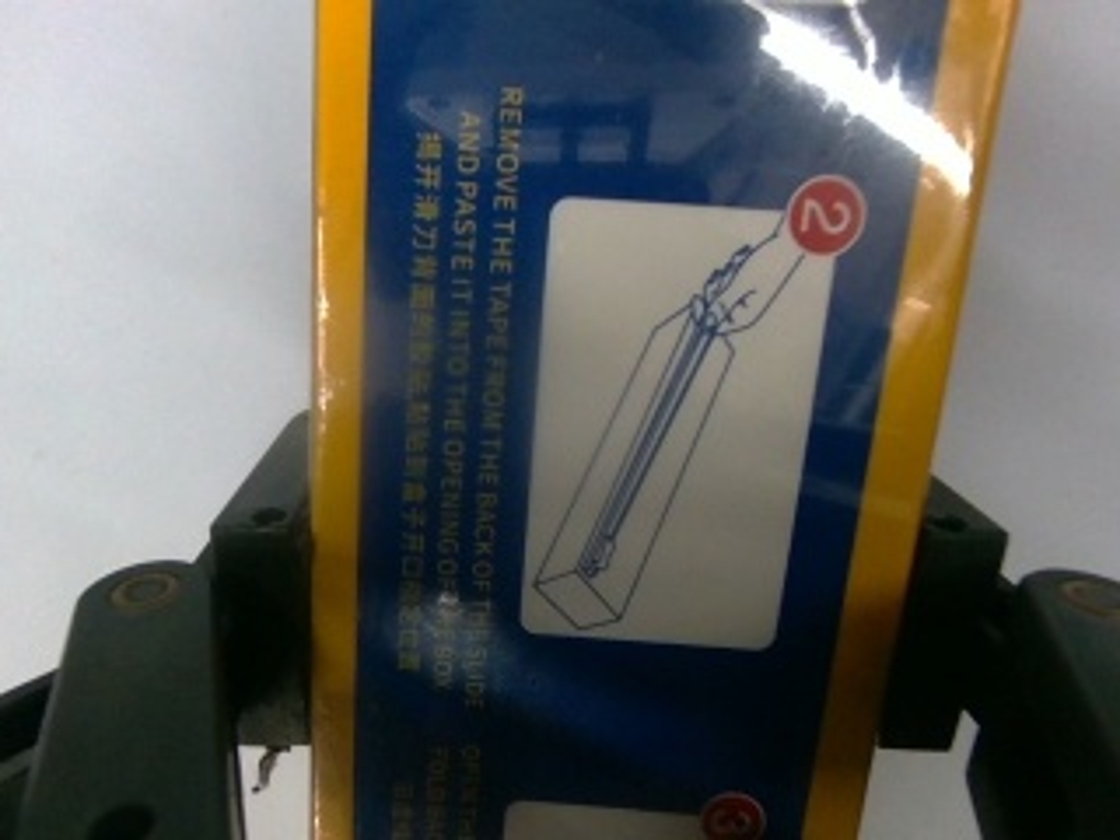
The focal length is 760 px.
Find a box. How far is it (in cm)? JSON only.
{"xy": [649, 190], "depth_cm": 6.5}
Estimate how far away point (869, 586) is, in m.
0.071
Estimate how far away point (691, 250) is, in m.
0.066
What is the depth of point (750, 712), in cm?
7.4
